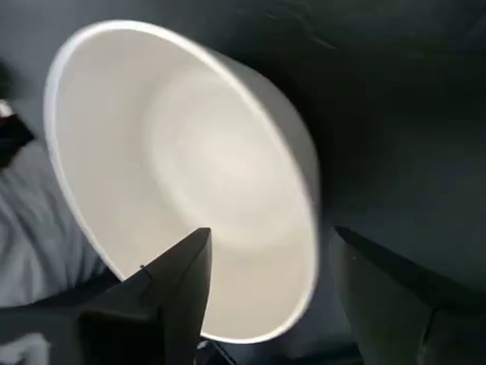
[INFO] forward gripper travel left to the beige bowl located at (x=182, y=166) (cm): 12.9
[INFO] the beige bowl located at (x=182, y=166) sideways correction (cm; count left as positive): 5.1
